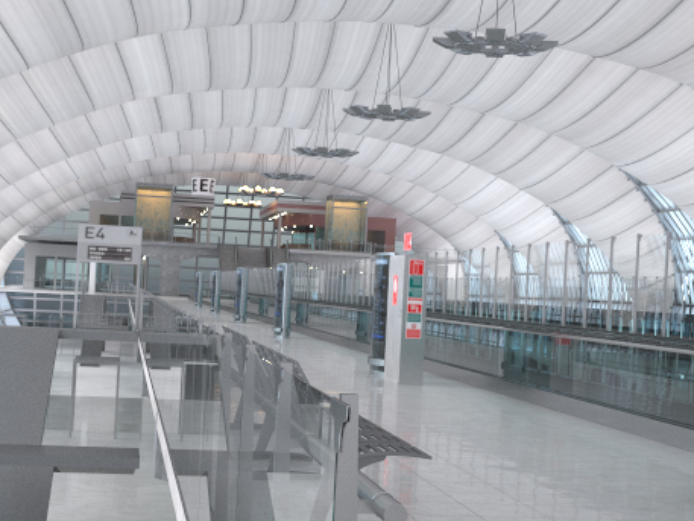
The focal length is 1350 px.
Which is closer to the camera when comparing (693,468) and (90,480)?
(693,468)

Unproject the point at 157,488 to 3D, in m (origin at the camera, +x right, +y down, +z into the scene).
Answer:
(-5.74, 6.89, 40.68)

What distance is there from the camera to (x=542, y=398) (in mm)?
16090

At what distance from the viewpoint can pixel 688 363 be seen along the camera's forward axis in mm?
12270

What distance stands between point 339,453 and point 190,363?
210 inches

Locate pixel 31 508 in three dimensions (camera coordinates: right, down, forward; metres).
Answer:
(-7.00, 5.49, 29.81)

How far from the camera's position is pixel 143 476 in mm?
43091

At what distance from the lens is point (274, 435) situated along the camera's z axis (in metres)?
3.43

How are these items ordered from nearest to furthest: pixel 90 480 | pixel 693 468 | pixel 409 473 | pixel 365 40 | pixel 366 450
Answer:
pixel 366 450 < pixel 409 473 < pixel 693 468 < pixel 90 480 < pixel 365 40

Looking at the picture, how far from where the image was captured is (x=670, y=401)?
41.4 ft

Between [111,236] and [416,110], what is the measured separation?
28.0 m

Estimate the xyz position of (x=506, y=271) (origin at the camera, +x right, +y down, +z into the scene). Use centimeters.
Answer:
(281, 19, 2374)

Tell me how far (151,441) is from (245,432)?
162 feet

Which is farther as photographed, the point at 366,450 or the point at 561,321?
the point at 561,321

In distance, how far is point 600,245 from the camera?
19.1m

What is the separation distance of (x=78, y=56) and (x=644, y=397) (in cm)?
5241

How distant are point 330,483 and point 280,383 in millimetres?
880

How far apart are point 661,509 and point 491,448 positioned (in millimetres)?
3012

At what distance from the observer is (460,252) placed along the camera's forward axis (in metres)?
27.0

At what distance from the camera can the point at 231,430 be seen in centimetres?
471

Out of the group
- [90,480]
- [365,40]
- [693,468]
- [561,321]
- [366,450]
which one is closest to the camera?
[366,450]

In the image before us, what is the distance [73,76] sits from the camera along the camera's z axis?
63.4m
